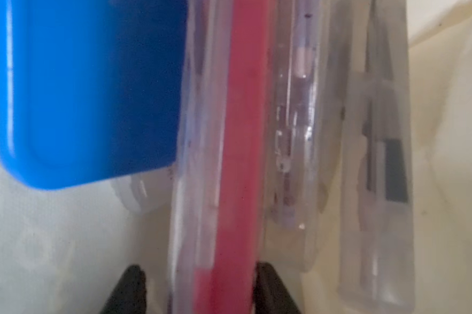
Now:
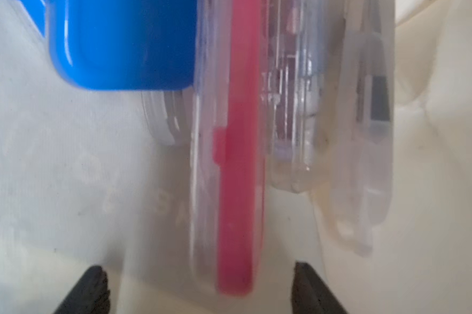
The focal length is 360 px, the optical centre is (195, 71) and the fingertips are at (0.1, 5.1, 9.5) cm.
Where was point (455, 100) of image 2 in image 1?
[466, 158]
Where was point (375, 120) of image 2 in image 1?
[391, 201]
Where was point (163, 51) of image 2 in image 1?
[136, 130]
